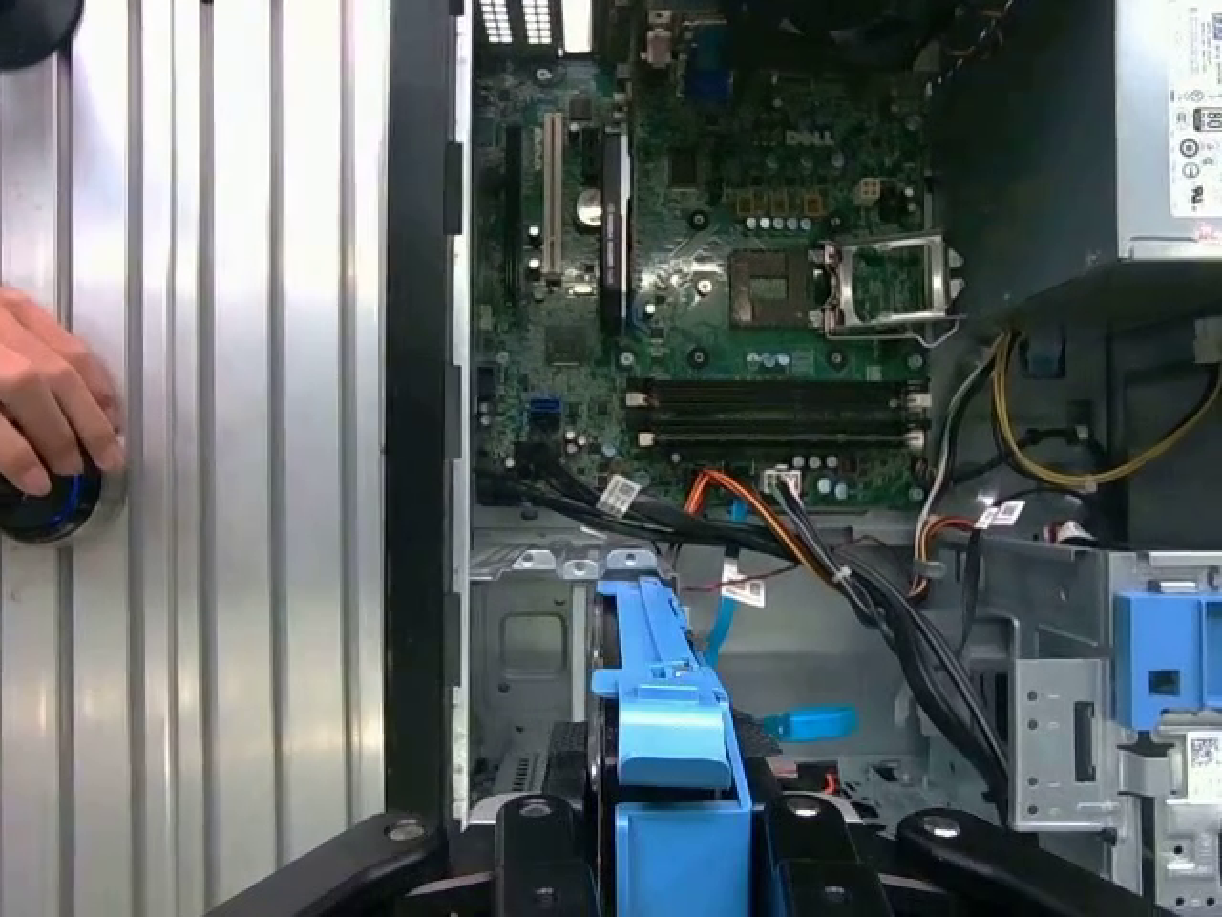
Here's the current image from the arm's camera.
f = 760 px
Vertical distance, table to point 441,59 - 175 mm.
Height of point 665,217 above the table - 16 mm.
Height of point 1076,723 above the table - 160 mm.
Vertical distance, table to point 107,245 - 0 mm.
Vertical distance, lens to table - 425 mm.
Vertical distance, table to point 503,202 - 18 mm.
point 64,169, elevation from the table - 0 mm.
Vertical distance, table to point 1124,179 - 154 mm.
